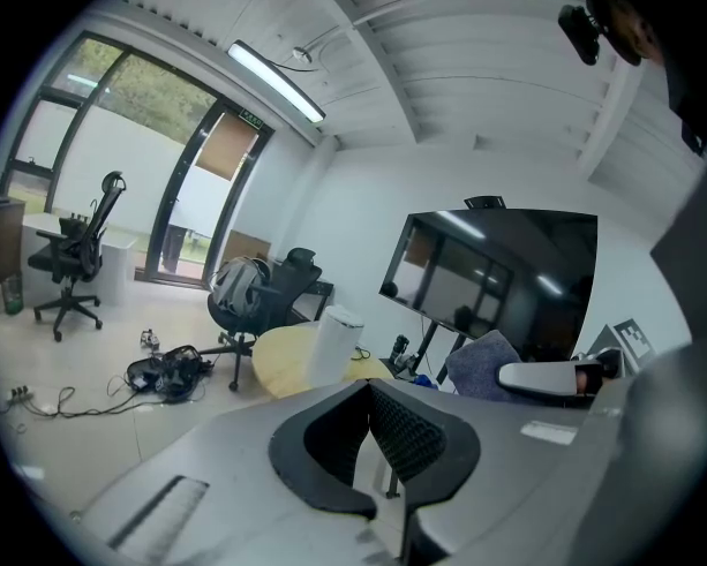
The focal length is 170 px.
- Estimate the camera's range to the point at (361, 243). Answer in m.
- 1.78 metres
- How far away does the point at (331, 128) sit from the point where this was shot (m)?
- 2.05 metres
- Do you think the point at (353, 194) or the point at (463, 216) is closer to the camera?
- The point at (463, 216)
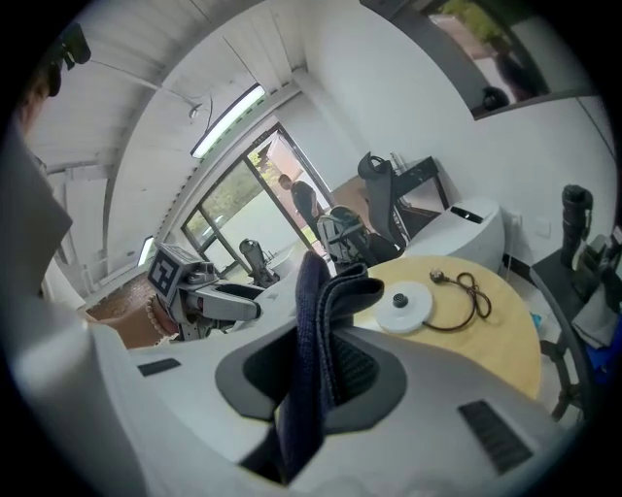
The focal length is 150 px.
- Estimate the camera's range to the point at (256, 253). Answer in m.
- 1.89 metres
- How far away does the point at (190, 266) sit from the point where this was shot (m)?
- 0.18 metres
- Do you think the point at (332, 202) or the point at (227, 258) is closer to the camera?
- The point at (332, 202)
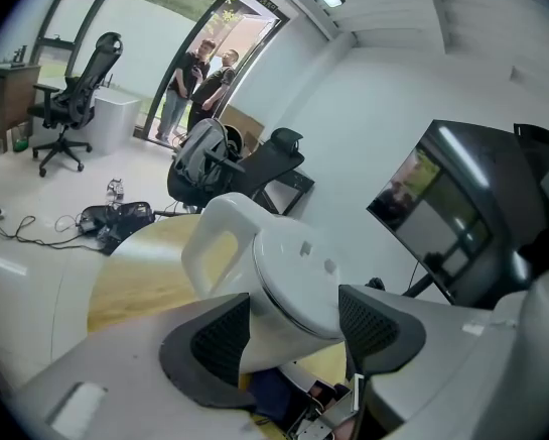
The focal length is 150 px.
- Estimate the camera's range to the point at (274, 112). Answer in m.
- 1.84 metres
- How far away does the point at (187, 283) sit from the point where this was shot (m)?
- 0.27 metres
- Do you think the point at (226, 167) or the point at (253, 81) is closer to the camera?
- The point at (226, 167)
